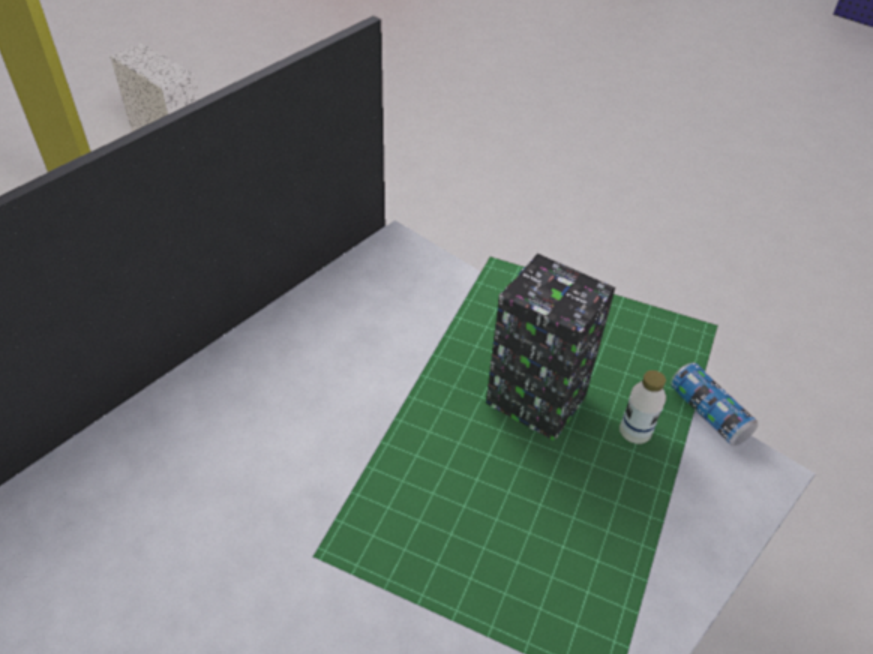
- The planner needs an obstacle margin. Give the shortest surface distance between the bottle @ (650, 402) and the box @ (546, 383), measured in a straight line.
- 68mm
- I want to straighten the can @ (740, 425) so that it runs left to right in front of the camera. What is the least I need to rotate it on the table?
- 59°
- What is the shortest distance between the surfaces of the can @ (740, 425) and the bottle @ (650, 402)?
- 69mm
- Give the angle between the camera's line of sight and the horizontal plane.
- 47°
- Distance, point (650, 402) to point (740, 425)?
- 148mm
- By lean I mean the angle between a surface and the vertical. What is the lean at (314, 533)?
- 90°
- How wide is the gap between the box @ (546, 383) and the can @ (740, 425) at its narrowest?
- 131mm
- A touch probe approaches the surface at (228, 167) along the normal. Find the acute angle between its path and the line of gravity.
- 90°
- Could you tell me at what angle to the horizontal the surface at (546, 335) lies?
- 90°
